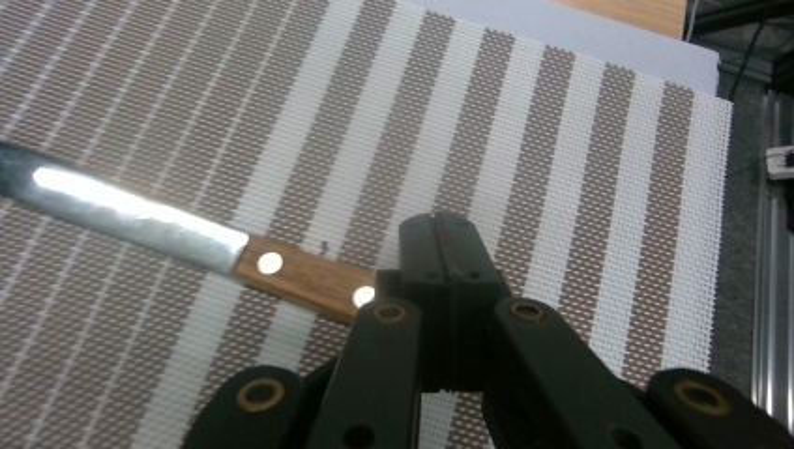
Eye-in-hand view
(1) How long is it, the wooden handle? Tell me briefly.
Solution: End to end, the wooden handle spans about 3 cm.
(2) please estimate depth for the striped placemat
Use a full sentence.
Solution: As far as I can tell, the striped placemat is 13 cm from the camera.
